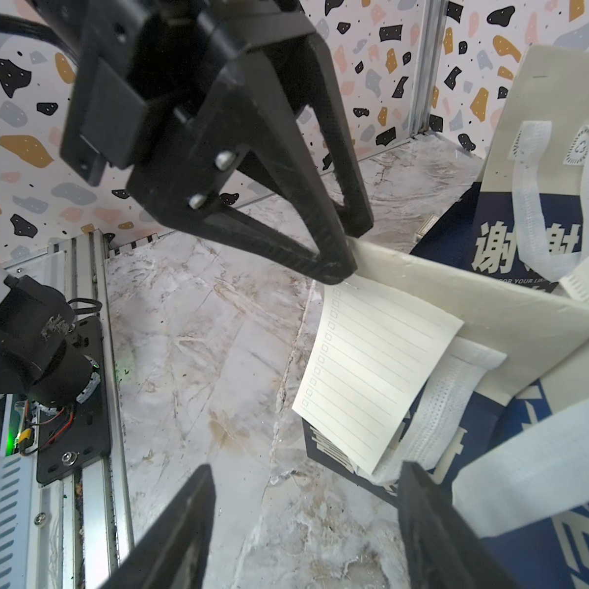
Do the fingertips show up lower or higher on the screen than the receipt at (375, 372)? lower
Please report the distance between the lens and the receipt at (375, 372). 20.3 centimeters
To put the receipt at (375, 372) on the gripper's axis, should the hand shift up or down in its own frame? down
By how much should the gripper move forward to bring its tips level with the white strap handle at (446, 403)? 8.9 centimeters
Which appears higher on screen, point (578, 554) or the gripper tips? the gripper tips
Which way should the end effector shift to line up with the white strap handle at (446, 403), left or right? right
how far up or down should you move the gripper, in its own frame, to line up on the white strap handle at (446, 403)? 5.7 centimeters down
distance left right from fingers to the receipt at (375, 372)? 3.9 centimeters to the right
